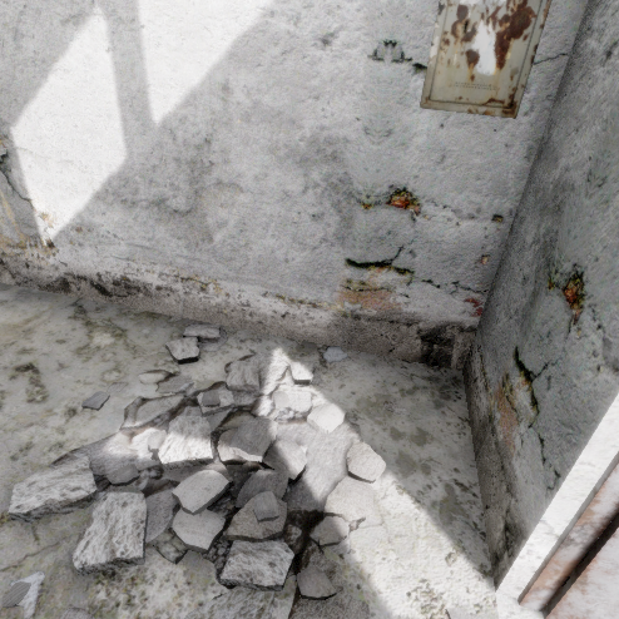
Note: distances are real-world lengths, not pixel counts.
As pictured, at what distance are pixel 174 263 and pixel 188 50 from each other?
1.55 m

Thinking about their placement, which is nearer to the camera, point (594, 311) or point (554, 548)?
point (594, 311)

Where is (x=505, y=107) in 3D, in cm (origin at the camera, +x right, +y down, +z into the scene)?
(118, -120, 244)

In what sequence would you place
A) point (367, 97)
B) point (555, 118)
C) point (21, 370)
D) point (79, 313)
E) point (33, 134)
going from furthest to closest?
1. point (79, 313)
2. point (33, 134)
3. point (21, 370)
4. point (367, 97)
5. point (555, 118)

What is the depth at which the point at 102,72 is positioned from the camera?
2955mm

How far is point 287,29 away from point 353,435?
256 cm

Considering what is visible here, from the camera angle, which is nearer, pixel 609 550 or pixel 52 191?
pixel 609 550

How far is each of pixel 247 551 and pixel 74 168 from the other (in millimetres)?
3141

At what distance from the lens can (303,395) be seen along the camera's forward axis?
2.90 metres

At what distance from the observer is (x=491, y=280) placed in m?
2.93

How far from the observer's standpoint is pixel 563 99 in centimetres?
223

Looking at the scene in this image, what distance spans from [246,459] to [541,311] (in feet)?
5.76

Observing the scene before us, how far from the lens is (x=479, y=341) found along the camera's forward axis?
2.96m

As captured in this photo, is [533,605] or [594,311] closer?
[594,311]

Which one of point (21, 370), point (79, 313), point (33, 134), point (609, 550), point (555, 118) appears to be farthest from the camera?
point (79, 313)

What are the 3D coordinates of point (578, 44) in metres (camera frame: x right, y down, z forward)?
(1.43, -1.40, 2.18)

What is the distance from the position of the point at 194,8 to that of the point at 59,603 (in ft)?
10.7

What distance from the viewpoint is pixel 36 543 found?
6.10 feet

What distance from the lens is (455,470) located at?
2383 millimetres

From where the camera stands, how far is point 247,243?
3272 mm

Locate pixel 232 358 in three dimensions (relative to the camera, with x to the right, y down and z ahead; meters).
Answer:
(-0.62, 0.41, 3.25)

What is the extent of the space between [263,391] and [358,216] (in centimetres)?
145

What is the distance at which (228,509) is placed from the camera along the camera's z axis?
2.05 meters
